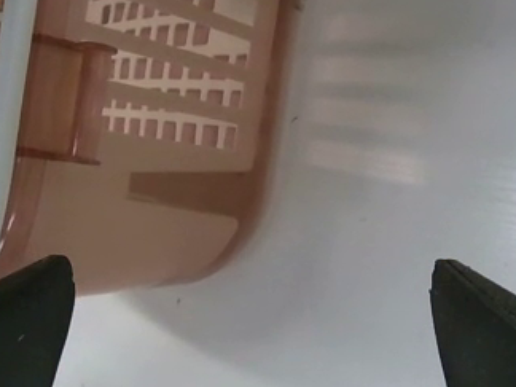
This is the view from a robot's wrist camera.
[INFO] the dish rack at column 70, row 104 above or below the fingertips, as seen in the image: above
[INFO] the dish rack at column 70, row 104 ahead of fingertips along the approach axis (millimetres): 93
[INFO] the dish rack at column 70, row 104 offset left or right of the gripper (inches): 2.8 left
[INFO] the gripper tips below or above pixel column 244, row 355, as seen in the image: above
